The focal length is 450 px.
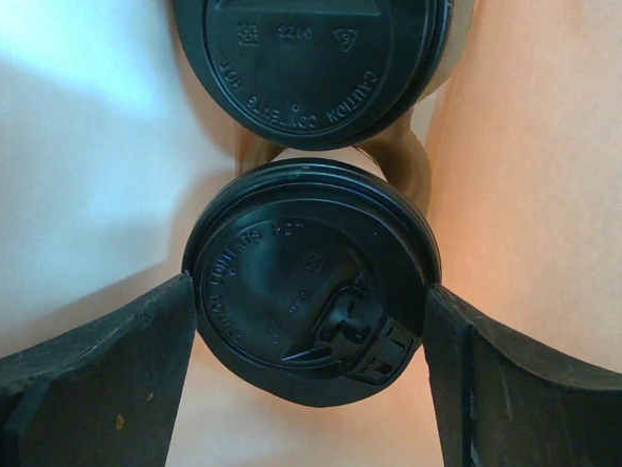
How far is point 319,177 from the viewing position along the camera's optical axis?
131 mm

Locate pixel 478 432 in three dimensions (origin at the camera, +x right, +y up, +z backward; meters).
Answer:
(0.034, -0.040, -0.089)

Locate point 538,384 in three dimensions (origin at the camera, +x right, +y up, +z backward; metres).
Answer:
(0.033, -0.022, -0.064)

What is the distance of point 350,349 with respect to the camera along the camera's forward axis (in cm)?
14.1

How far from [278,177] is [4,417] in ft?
0.287

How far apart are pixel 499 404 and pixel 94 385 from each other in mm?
74

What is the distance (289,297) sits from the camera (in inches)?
5.45

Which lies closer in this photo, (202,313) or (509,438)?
(509,438)

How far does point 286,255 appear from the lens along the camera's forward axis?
0.443 ft

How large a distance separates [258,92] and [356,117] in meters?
0.029

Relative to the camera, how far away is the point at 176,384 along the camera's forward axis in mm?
129

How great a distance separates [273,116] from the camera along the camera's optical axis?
0.134 meters

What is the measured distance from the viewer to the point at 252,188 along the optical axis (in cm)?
13.4

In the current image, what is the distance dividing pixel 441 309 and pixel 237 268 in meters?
0.060

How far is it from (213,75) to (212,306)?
0.224ft

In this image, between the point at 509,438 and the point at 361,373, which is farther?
the point at 361,373

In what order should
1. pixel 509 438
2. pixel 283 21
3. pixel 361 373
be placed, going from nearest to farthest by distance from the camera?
pixel 509 438, pixel 283 21, pixel 361 373

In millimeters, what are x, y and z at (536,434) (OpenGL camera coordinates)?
(33, -29, -64)

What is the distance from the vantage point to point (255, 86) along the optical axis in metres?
0.130

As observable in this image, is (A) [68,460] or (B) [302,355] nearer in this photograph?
(A) [68,460]

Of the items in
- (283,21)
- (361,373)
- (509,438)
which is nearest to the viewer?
(509,438)

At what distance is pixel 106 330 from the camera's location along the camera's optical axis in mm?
100
